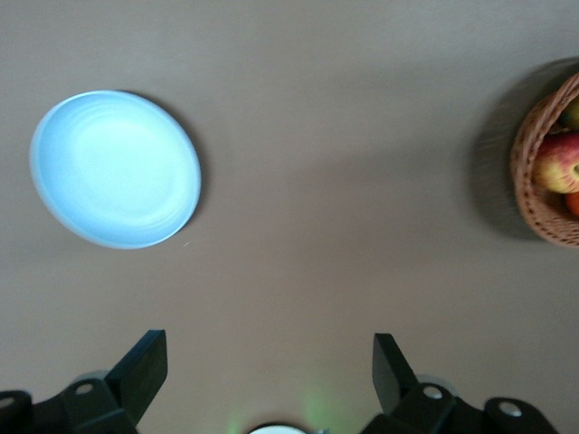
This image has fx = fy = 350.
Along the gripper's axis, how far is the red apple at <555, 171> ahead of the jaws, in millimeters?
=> 250 millimeters
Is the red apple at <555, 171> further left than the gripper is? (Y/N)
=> N
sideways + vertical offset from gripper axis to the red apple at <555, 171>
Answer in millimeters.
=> 316 millimeters to the right and 98 millimeters up
